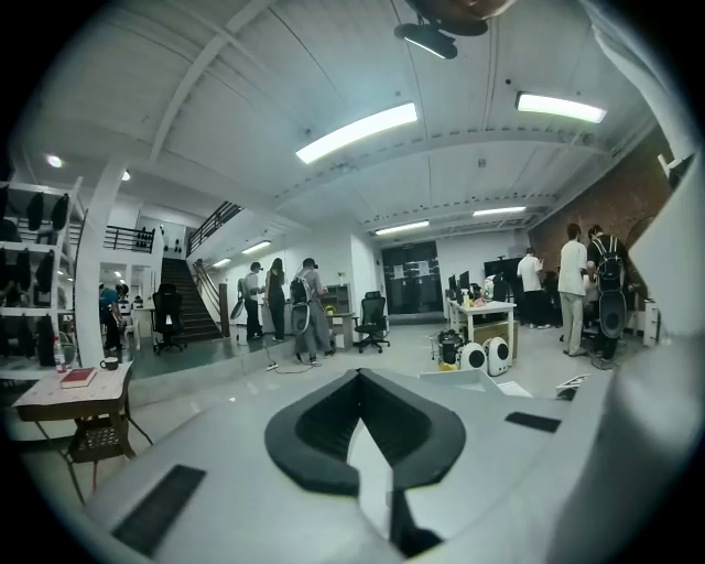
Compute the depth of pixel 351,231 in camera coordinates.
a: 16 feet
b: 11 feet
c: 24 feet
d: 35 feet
b
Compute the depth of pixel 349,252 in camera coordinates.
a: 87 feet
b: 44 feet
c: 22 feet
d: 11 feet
d
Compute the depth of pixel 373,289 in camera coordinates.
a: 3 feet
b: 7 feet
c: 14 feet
c
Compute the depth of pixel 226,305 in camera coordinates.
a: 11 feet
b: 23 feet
a
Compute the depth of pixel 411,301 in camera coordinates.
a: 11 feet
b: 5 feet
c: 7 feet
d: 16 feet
d
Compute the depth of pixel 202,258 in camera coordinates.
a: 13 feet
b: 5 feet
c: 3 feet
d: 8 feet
a
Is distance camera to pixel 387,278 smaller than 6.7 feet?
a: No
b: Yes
a
